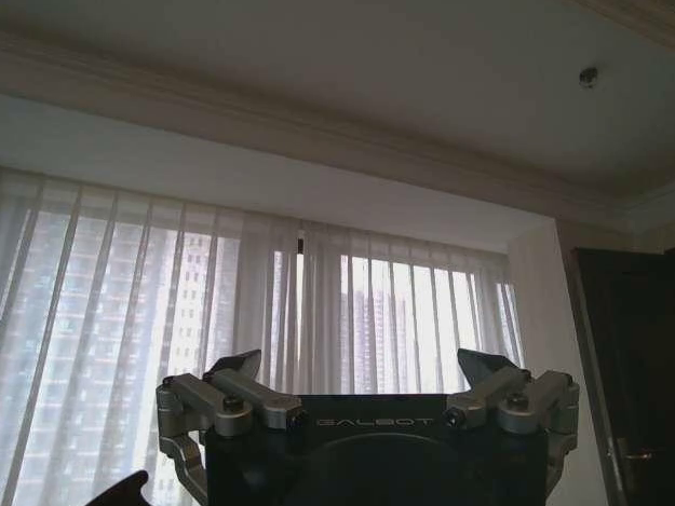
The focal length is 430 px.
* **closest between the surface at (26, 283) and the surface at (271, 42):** the surface at (271, 42)
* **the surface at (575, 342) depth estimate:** 230 centimeters
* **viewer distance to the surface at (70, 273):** 222 centimeters
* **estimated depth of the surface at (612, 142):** 222 centimeters
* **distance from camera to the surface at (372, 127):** 214 centimeters
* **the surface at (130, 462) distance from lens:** 205 centimeters
